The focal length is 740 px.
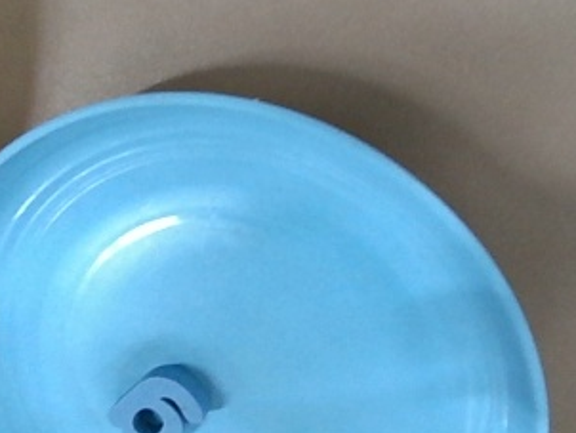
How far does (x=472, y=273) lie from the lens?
7.62 inches

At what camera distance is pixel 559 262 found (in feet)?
0.679

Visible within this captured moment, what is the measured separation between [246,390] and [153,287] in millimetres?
45

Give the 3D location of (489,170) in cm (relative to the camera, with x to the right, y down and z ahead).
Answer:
(5.5, -1.2, 20.4)

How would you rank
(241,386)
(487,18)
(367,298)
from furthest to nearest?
(241,386) > (367,298) > (487,18)

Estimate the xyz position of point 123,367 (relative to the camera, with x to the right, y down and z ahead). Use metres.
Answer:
(-0.055, 0.050, 0.244)

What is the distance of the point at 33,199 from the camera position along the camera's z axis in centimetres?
22.0

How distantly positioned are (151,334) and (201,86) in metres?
0.081

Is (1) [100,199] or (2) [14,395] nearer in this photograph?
(1) [100,199]

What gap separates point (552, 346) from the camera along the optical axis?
21.5 centimetres

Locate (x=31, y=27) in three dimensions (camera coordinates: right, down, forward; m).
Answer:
(-0.076, -0.056, 0.222)

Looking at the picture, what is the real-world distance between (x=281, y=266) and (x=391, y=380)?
0.158 feet

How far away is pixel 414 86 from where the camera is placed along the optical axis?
20.2cm

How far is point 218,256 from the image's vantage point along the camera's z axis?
224 mm

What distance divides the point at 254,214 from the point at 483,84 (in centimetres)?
7.3

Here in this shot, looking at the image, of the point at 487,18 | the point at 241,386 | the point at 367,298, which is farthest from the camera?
the point at 241,386

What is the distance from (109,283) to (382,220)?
9.1 cm

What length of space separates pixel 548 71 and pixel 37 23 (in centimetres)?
14.5

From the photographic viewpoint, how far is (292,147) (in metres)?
0.198

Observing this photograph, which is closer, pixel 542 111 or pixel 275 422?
pixel 542 111

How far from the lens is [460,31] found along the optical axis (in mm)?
195

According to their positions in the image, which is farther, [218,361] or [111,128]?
[218,361]

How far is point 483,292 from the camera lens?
0.193 meters
